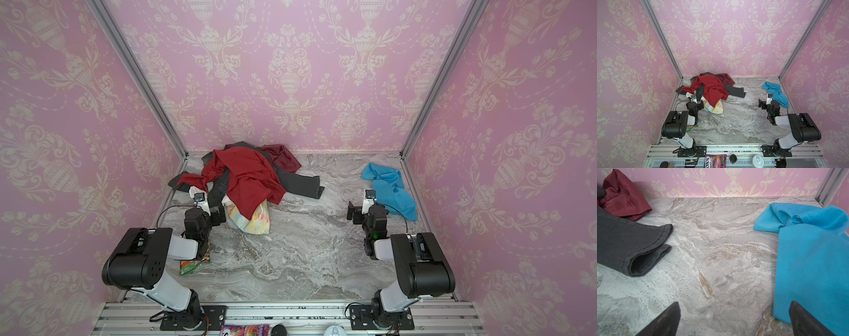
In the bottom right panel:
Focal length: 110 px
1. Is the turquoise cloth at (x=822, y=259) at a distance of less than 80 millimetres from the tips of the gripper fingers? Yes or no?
no
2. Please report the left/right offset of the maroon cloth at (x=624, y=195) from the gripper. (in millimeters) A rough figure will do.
left by 317 millimetres
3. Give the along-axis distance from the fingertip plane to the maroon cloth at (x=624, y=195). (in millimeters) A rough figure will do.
292 millimetres
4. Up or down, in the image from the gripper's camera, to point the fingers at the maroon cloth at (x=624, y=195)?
up
